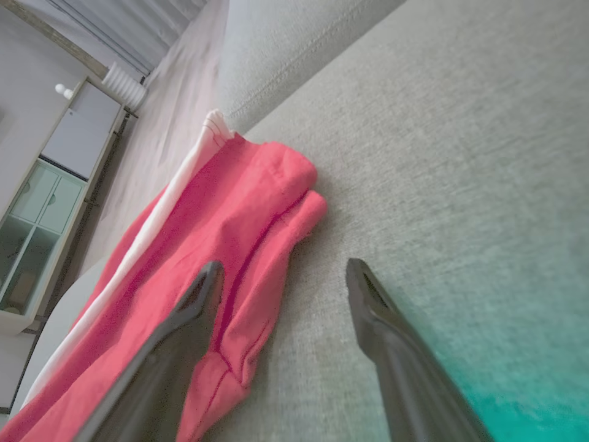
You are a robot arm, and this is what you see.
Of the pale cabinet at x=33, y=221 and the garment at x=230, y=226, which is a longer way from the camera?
The pale cabinet.
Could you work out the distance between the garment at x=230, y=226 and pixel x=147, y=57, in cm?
Roughly 387.0 cm.
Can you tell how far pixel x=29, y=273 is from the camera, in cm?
Roughly 164.2 cm.
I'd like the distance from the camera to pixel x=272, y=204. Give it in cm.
Roughly 13.4 cm.
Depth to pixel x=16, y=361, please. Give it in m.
Roughly 1.560 m.
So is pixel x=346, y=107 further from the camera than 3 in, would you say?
Yes.
